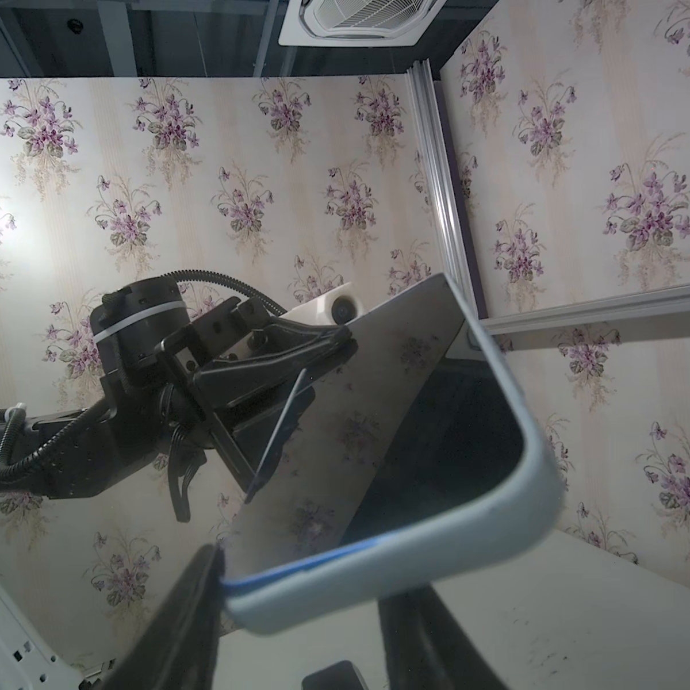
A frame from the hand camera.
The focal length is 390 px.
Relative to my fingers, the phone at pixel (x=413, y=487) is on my right.
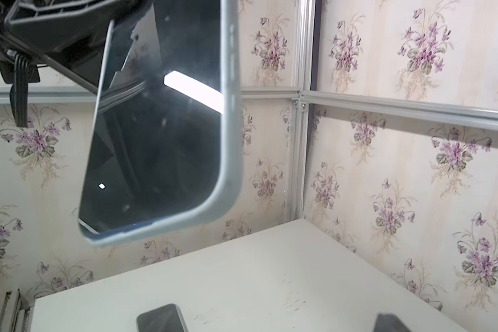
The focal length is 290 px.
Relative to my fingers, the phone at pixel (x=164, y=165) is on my left.
